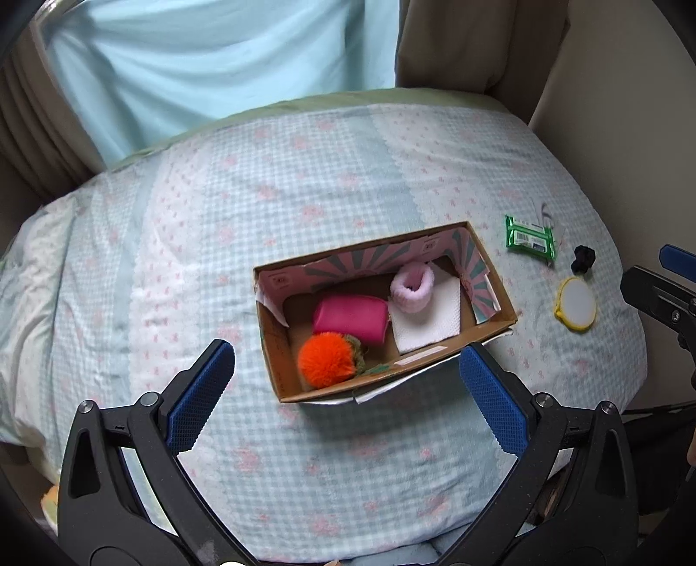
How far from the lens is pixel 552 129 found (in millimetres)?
669

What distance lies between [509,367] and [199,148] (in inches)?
32.88

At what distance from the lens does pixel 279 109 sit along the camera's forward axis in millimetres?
634

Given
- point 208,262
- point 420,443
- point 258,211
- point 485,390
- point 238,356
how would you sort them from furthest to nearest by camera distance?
1. point 258,211
2. point 208,262
3. point 238,356
4. point 420,443
5. point 485,390

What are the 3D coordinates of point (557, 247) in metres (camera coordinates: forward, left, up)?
(0.451, -0.454, 0.046)

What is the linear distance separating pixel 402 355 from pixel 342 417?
0.123 metres

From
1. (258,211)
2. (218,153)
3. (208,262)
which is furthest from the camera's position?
(218,153)

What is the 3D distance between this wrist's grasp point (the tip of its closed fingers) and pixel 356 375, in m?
0.221

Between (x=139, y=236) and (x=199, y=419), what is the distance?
588 millimetres

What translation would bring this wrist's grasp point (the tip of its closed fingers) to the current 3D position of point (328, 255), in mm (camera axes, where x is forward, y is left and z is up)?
(214, 25, 52)

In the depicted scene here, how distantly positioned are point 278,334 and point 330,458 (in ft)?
0.640

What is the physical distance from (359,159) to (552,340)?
53.2cm

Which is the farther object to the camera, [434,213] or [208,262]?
[434,213]

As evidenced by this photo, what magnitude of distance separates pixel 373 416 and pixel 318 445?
0.295ft

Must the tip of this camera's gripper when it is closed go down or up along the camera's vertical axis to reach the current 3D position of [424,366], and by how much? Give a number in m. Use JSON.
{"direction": "down", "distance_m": 0.076}

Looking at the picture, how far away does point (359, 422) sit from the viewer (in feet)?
1.093

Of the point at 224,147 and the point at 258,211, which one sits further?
the point at 224,147

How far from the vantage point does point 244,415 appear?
332mm

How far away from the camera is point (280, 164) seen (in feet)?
1.766

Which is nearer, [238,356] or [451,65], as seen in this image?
[238,356]

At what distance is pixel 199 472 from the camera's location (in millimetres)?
281

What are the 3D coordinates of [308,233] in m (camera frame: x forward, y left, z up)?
(0.466, 0.071, 0.062)

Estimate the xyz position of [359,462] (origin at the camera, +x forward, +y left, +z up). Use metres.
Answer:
(0.305, -0.016, -0.272)

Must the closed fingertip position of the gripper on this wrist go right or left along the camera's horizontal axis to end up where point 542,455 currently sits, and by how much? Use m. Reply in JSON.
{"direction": "right", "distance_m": 0.050}

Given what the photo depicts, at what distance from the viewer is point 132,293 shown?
0.411 metres

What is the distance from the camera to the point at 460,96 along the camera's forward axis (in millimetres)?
688

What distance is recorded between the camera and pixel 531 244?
1.411 feet
